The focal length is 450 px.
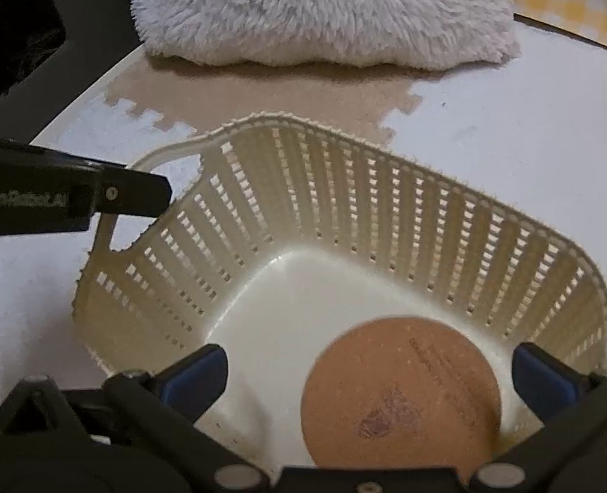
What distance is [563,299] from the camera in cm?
15.6

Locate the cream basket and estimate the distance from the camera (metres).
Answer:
[424,205], 0.185 metres

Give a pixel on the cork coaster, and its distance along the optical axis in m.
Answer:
(403, 392), 0.209 m

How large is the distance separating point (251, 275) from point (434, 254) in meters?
0.111

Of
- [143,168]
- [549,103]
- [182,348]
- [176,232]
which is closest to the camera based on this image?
[143,168]

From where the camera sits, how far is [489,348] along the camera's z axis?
0.214m

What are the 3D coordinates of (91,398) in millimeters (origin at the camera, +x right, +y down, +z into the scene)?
(-46, 32, 84)

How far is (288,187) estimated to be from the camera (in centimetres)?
23.8

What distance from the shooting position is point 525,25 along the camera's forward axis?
1.207ft

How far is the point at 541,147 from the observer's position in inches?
11.17

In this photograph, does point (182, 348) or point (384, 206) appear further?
point (182, 348)

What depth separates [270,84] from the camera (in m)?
0.370

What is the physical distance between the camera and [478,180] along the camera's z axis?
0.279 meters

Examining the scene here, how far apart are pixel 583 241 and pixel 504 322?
0.094 meters

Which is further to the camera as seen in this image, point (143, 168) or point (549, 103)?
point (549, 103)

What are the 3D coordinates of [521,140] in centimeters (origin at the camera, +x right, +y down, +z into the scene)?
(15.5, -7.7, 29.1)

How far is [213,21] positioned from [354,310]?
260 mm

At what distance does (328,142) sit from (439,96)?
0.179 metres

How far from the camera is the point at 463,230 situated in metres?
0.180
